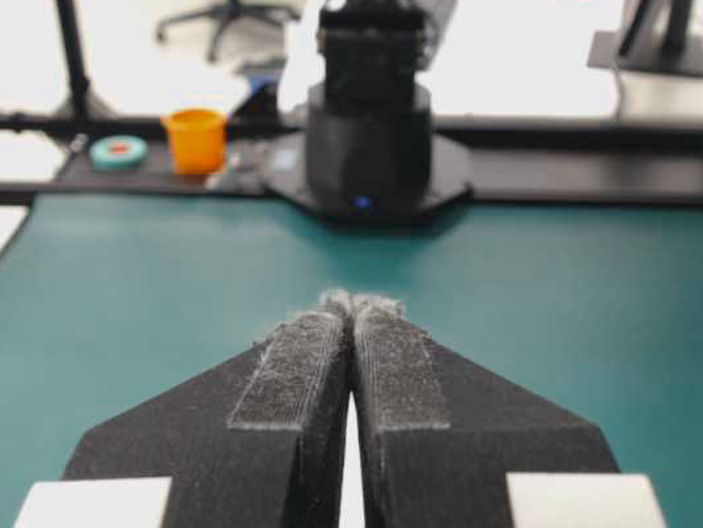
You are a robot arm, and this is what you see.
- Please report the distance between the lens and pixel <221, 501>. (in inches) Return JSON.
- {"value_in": 3.1}
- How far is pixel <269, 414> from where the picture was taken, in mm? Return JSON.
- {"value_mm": 101}
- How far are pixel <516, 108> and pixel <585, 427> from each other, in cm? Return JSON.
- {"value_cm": 97.4}
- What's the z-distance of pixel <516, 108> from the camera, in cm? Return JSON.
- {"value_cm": 103.0}
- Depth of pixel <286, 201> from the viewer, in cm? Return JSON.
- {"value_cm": 81.4}
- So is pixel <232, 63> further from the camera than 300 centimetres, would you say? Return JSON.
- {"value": false}
